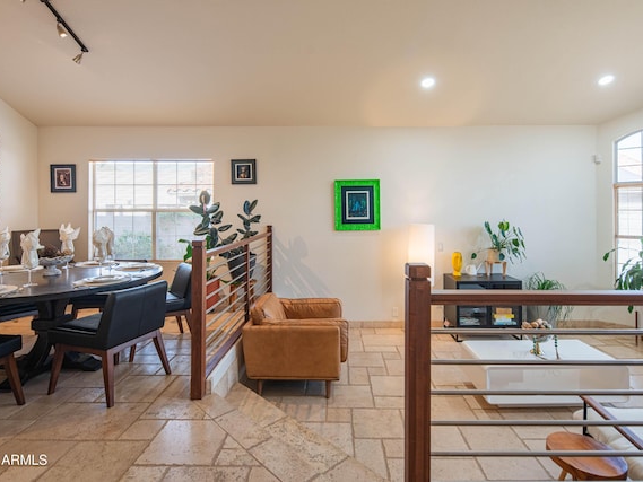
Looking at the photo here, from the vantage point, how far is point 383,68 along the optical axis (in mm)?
3844

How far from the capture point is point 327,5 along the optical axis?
10.2ft

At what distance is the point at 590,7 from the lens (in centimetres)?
307

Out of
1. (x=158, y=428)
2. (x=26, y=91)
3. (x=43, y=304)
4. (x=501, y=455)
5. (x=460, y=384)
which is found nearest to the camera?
(x=501, y=455)

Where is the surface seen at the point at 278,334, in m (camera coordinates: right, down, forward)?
(-0.39, 0.85, 3.14)

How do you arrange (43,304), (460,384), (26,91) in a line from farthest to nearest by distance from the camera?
(26,91) → (460,384) → (43,304)

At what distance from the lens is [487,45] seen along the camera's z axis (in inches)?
138

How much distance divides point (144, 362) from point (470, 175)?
184 inches

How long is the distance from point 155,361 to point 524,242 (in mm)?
4952

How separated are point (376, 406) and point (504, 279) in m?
2.71

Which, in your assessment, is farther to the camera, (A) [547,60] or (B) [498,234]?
(B) [498,234]

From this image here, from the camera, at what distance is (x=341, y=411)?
9.78ft

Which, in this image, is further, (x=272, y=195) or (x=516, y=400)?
(x=272, y=195)

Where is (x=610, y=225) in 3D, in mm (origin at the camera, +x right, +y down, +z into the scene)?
(4083, -222, 4809)

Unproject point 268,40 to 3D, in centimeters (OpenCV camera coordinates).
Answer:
(-53, -202, 349)

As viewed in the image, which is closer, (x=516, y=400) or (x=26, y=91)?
(x=516, y=400)

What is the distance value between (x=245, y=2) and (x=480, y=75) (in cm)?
264

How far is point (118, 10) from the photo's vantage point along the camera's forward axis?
3.20 metres

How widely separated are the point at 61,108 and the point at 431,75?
4759mm

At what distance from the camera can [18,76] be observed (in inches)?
162

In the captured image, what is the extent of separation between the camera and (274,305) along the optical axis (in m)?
3.72

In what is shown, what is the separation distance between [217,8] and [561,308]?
5596mm

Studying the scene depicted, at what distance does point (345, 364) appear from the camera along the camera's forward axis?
3.90 metres
